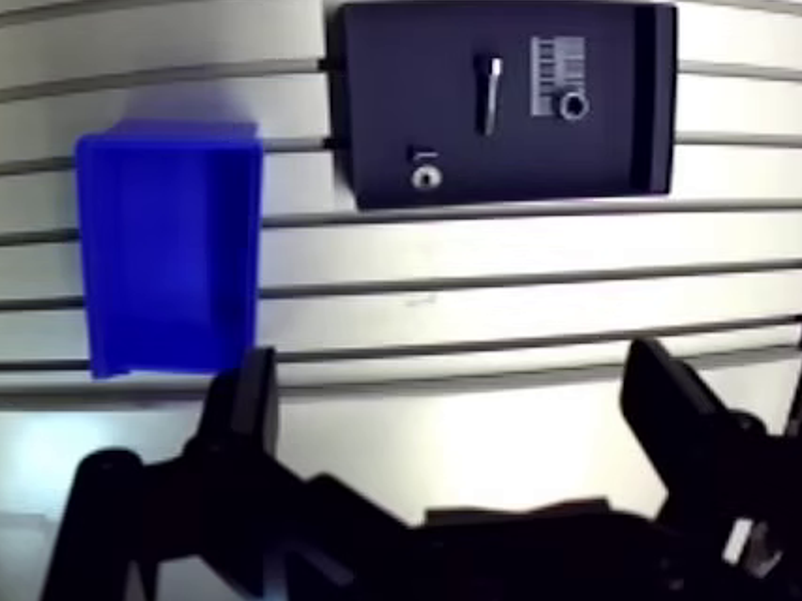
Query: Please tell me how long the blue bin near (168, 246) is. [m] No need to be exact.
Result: around 0.17 metres
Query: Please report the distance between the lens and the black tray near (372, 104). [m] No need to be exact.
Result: around 0.43 metres
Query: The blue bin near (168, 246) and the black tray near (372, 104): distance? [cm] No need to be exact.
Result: around 16 centimetres
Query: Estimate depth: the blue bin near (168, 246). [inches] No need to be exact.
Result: around 18 inches
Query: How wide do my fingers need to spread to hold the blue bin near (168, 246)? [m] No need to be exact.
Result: around 0.10 metres
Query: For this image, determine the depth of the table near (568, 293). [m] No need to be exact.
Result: around 0.49 metres
